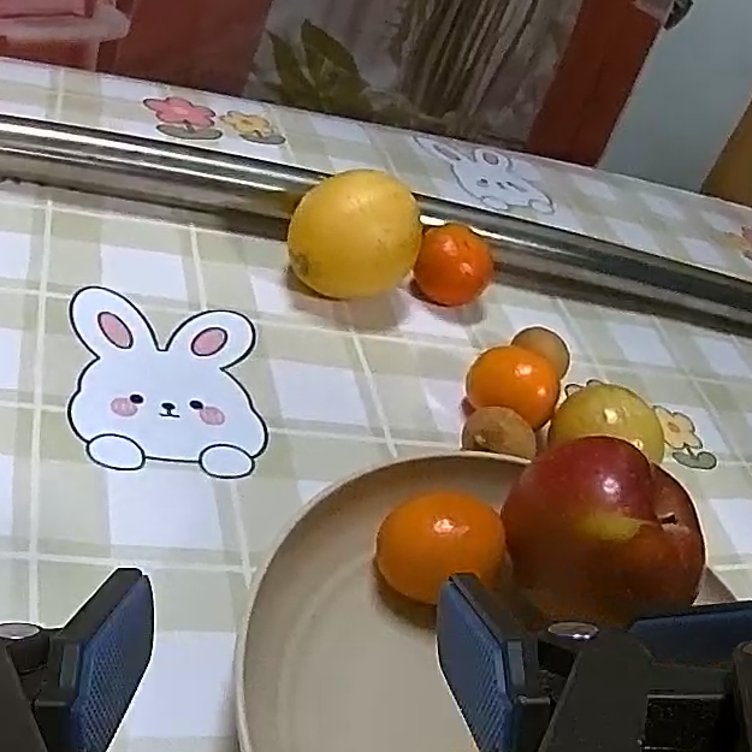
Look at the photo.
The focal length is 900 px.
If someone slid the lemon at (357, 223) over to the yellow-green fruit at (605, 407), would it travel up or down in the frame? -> down
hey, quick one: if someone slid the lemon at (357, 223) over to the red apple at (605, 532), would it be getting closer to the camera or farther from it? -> closer
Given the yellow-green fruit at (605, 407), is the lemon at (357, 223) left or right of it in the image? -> left
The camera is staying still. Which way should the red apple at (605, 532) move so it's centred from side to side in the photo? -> left
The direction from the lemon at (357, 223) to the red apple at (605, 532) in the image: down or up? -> down
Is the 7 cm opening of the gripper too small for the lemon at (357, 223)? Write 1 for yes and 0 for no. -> 0
